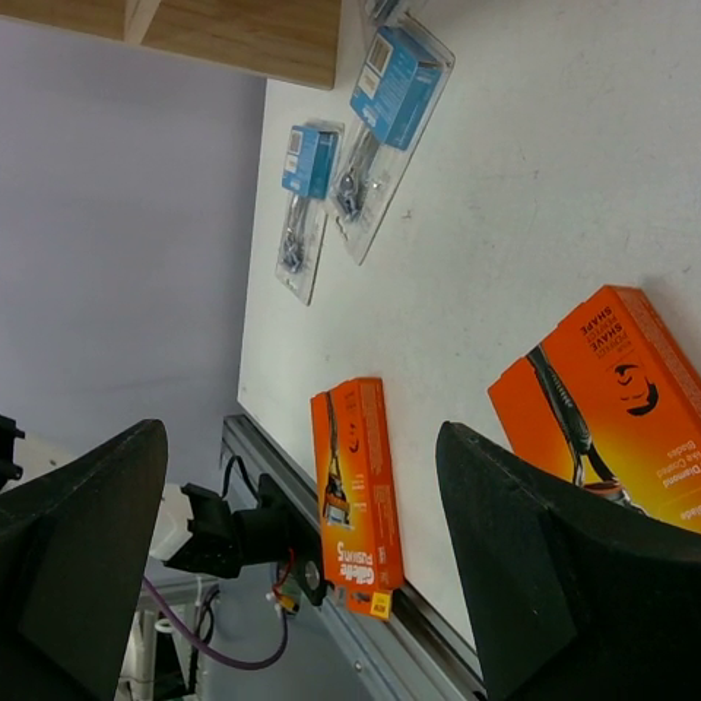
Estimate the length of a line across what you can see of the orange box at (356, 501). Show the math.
Real size ≈ 19.6 cm
Endpoints: (344, 384), (368, 614)
Apparent size = √((368 - 344)² + (614 - 384)²) = 231 px
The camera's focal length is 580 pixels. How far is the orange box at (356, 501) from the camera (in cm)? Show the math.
Distance from the camera = focal length × real size / apparent size = 580 × 19.6 / 231 = 49.2 cm
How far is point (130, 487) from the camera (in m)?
0.118
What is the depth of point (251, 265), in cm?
83.5
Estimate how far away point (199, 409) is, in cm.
91.3
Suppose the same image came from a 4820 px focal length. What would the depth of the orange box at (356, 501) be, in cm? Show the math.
Distance from the camera = focal length × real size / apparent size = 4820 × 19.6 / 231 = 409.0 cm
